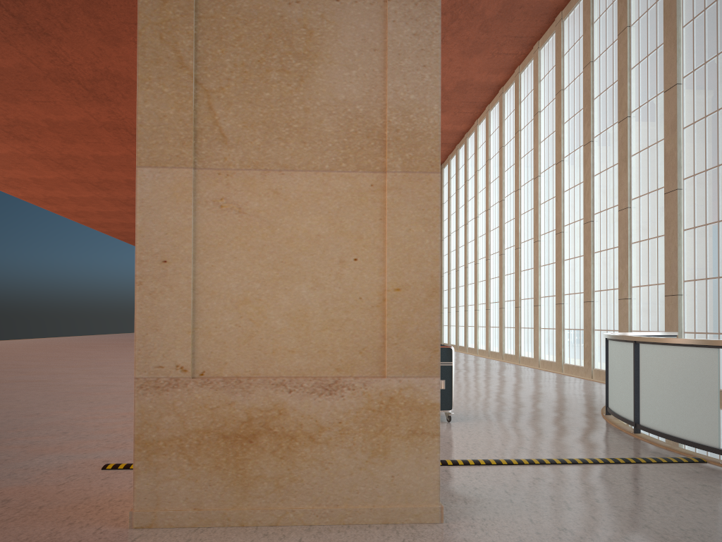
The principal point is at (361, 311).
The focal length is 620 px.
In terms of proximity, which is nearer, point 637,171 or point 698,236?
point 698,236

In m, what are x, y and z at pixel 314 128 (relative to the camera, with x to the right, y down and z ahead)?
(-0.47, -1.84, 6.28)

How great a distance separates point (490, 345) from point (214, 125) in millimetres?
39031

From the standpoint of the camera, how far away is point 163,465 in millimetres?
6100

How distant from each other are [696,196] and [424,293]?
56.4 ft

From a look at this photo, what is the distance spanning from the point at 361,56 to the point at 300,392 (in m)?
3.44

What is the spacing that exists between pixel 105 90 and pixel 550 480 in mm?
42279

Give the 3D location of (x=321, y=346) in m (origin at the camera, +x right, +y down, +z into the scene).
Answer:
(-0.39, 0.35, 6.25)

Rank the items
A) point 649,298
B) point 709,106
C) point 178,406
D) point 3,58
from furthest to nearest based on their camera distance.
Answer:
point 3,58
point 649,298
point 709,106
point 178,406

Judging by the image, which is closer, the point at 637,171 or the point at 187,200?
the point at 187,200

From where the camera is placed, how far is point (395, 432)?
6.25 m

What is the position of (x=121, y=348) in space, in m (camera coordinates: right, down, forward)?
(-17.42, 2.69, 45.42)

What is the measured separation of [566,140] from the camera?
30.4 m

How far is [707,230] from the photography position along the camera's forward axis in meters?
19.3

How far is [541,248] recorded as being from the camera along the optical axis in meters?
33.7

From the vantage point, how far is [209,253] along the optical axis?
6.19m

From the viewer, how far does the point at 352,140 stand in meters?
6.30

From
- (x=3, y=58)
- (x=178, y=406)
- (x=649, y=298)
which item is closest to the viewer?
(x=178, y=406)

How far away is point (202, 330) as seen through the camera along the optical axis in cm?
617

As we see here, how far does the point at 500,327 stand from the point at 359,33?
35.7 meters

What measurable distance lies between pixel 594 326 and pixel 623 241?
4386 mm

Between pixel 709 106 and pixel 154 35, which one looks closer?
pixel 154 35

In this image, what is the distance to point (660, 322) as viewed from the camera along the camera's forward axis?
21918 millimetres
